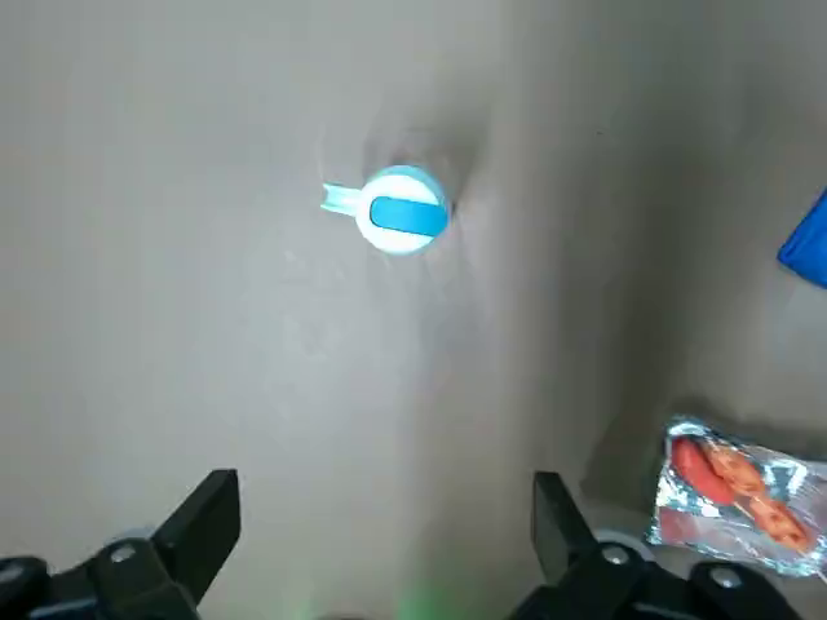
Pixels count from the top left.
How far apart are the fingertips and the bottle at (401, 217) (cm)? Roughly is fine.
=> Roughly 23 centimeters.
